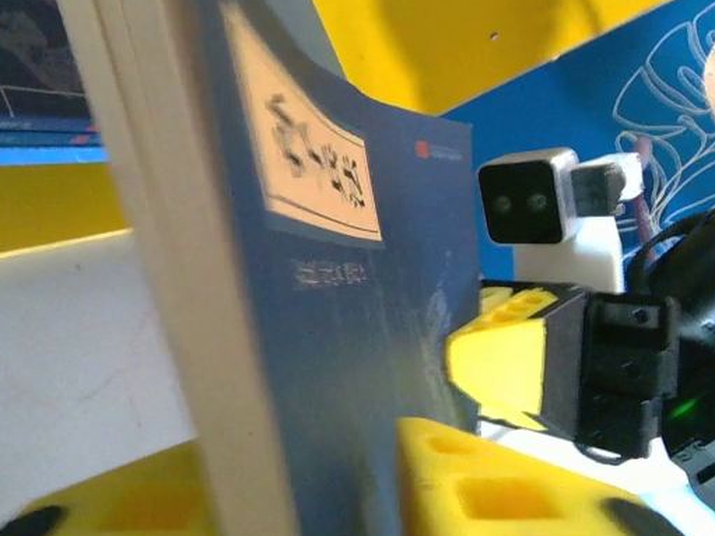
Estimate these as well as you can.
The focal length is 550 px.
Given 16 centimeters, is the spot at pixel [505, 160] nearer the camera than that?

No

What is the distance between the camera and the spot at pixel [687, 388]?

30.7 centimeters

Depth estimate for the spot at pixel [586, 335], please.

23.0 centimeters

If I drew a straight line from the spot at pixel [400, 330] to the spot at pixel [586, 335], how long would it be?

11.9 centimeters

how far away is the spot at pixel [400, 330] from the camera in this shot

14.5 centimeters

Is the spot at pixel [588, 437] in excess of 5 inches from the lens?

Yes

